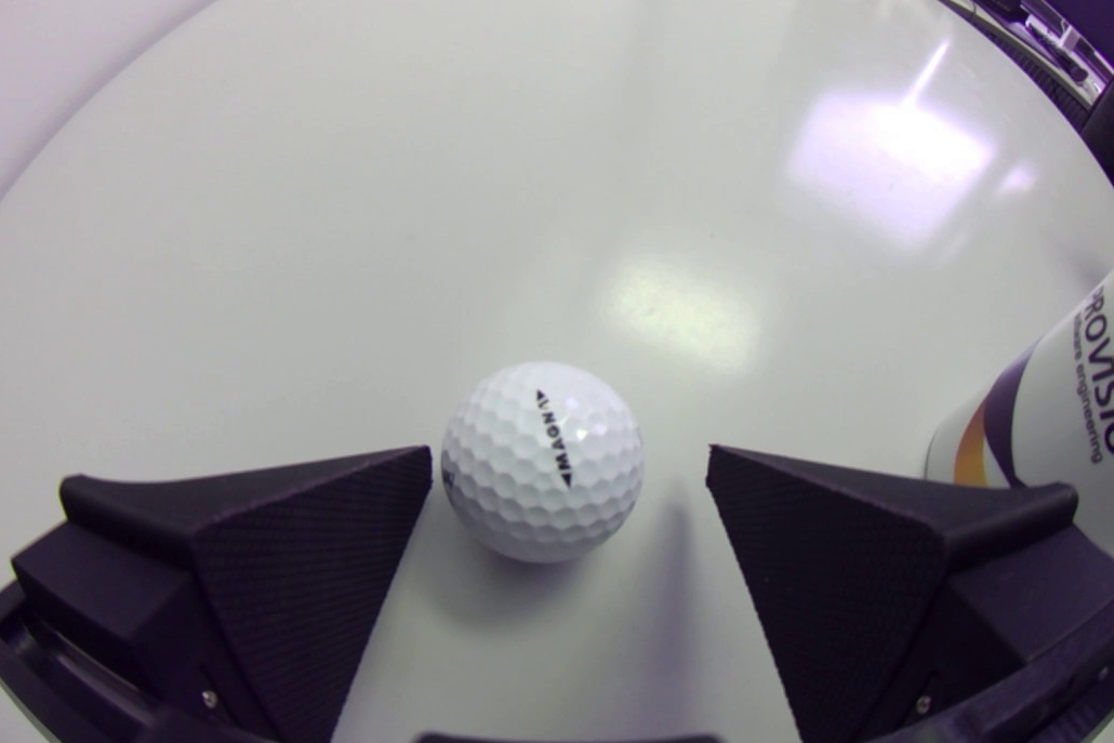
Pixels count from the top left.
> How wide is the ball @ (x=543, y=461), for grasping purposes in m? Digits only.
0.040
> How far does the camera sit from the ball @ (x=543, y=461) in m? Digits only.
0.085
